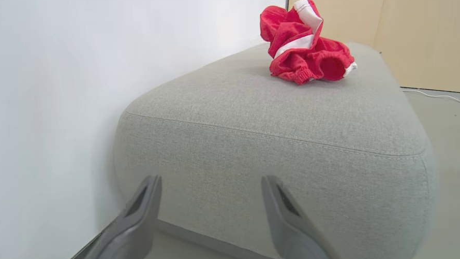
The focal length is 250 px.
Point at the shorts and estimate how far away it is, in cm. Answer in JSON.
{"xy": [304, 45], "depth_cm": 45.2}
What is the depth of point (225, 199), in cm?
41.1
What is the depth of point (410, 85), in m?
1.701
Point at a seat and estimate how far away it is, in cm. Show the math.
Position in the image: (273, 122)
Endpoints: (130, 104), (436, 186)
Apparent span = √((436 − 130)² + (186 − 104)²) = 317 px
Real span ≈ 49.9 cm
Depth = focal length × real span ÷ apparent span = 250 × 49.9 ÷ 317 = 39.4 cm
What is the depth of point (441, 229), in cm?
61.8
